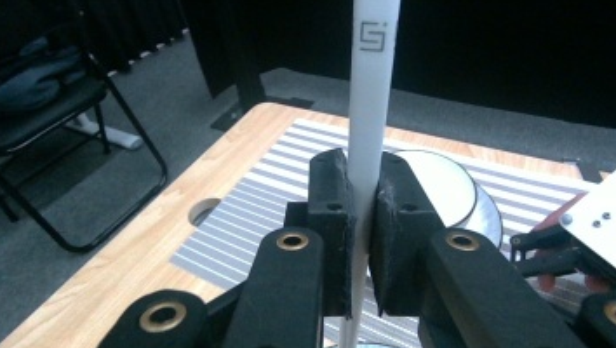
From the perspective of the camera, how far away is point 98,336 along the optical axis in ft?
1.25

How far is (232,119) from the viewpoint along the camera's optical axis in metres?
1.73

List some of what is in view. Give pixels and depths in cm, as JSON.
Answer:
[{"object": "white chopstick", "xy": [371, 119], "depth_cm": 7.9}, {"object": "striped mat", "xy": [253, 202], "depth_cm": 49.0}]

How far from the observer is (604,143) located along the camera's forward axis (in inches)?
49.32

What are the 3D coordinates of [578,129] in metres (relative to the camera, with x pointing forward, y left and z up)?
(1.316, -0.972, 0.160)

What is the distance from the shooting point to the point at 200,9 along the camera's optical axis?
1356 millimetres

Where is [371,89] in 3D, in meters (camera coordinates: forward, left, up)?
(0.076, -0.013, 0.017)

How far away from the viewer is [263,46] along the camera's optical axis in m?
1.70

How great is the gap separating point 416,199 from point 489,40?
141.2cm

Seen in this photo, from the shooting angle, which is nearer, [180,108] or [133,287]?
[133,287]

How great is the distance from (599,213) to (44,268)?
146.0cm

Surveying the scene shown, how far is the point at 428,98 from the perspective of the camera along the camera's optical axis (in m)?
1.56

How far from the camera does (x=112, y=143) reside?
1.67 m

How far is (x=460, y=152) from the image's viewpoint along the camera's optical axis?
0.51 metres

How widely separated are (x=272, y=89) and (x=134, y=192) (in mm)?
726

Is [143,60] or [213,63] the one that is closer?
[213,63]

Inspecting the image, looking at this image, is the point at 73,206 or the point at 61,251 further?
the point at 73,206

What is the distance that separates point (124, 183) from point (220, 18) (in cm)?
72.8
